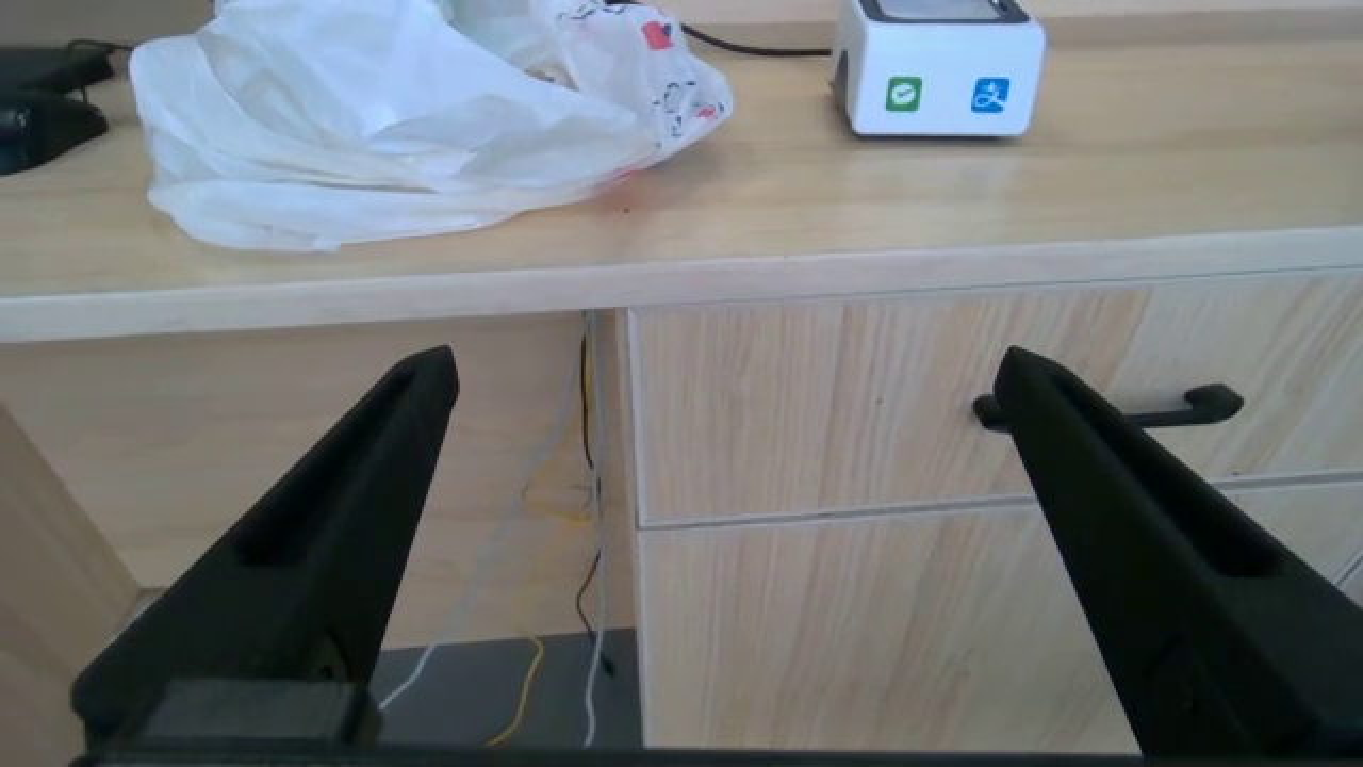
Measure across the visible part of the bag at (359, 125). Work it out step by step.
Actual size ≈ 27.3 cm
Edge pixels: (143, 125), (716, 125)
Size in the image = 716 - 143 = 573 px
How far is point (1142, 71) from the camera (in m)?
0.481
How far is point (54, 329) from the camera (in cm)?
28.8
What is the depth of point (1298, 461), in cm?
40.9
